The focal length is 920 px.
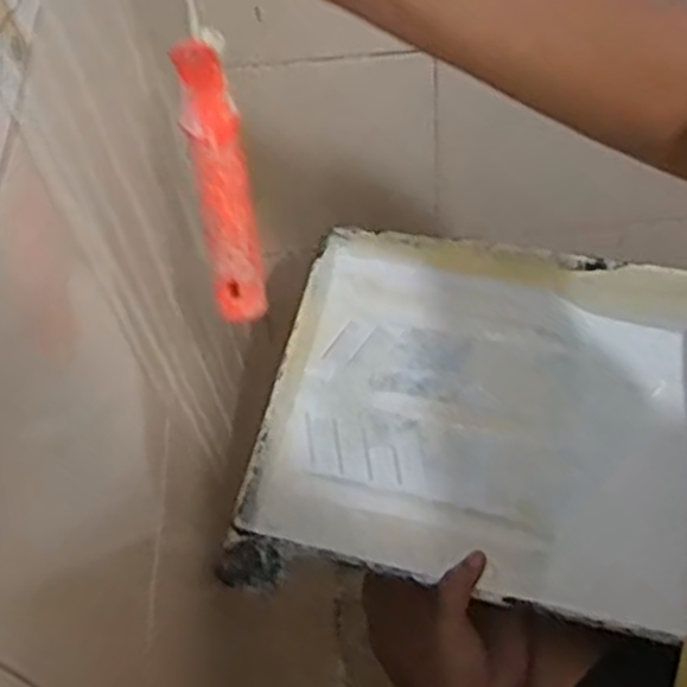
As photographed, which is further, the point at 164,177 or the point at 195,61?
the point at 164,177

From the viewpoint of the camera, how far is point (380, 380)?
0.743 metres

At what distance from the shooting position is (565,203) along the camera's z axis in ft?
2.894

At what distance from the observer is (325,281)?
2.503 feet

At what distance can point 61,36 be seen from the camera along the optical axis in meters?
0.448

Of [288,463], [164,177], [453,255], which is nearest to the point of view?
[164,177]

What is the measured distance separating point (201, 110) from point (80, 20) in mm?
78

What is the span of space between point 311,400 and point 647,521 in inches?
10.63

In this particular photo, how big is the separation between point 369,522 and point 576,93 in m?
0.352

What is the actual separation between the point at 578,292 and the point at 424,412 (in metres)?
0.167

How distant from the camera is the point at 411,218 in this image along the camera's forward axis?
3.031ft

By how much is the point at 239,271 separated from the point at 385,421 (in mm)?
245

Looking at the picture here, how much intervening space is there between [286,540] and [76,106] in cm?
32.1

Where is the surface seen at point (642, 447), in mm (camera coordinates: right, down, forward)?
(231, 81, 703)

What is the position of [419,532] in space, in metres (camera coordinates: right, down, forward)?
(0.055, 0.136, 0.661)

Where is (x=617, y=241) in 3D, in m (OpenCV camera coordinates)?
(0.269, -0.100, 0.890)

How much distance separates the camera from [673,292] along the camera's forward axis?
0.735 m

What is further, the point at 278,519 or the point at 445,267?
the point at 445,267

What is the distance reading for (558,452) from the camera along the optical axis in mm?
703

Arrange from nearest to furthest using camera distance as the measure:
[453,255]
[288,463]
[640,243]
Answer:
[288,463], [453,255], [640,243]

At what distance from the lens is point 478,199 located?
898mm

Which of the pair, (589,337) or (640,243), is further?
(640,243)

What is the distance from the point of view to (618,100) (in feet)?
1.422
